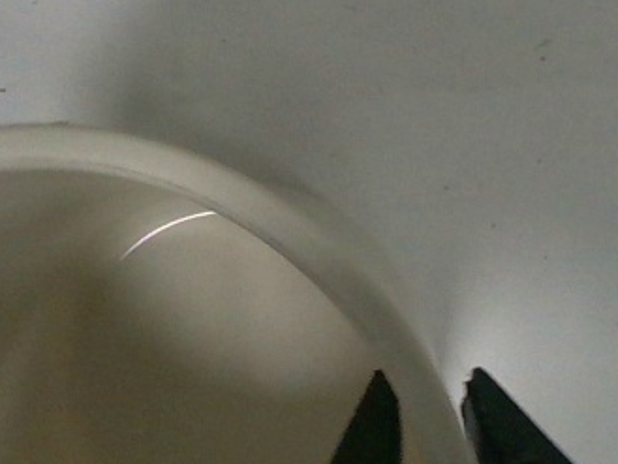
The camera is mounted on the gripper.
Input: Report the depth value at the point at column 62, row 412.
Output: About 15.0 cm
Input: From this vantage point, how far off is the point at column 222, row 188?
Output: About 7.8 cm
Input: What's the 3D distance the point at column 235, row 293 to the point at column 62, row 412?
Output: About 4.1 cm
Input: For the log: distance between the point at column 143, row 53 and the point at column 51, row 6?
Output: About 2.5 cm
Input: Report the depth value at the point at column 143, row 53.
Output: About 16.9 cm
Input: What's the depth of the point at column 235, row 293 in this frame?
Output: About 15.3 cm
